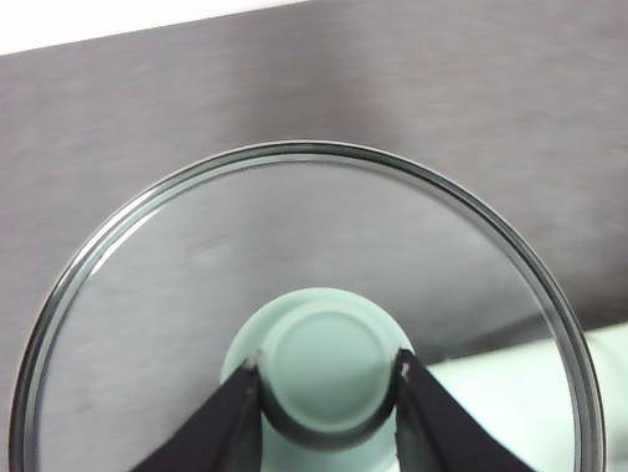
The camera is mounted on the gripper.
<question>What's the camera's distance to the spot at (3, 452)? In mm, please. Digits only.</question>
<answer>357</answer>
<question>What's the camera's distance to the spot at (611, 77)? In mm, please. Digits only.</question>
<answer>441</answer>
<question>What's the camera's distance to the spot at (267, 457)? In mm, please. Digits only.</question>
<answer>123</answer>
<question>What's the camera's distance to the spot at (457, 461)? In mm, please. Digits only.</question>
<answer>79</answer>
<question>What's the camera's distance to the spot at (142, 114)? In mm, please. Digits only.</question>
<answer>439</answer>
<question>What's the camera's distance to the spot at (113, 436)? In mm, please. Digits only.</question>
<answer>359</answer>
